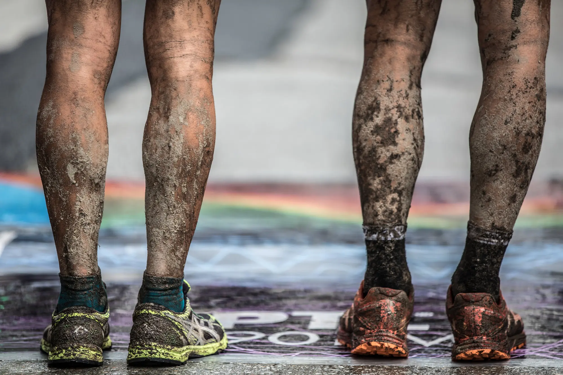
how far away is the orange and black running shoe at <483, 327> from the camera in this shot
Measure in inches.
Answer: Seen from the camera, the orange and black running shoe at <483, 327> lies at a depth of 60.2 inches.
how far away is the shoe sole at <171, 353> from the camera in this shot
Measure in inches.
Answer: Seen from the camera, the shoe sole at <171, 353> lies at a depth of 57.5 inches.
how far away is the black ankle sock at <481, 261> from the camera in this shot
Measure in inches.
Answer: Seen from the camera, the black ankle sock at <481, 261> lies at a depth of 62.3 inches.
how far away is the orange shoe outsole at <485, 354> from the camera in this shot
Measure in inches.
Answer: Seen from the camera, the orange shoe outsole at <485, 354> lies at a depth of 59.1 inches.
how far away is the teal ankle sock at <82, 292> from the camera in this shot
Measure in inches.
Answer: Seen from the camera, the teal ankle sock at <82, 292> lies at a depth of 59.5 inches.
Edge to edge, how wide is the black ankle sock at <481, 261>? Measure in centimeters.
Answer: To grasp the black ankle sock at <481, 261>, the gripper must open about 6.5 centimeters.
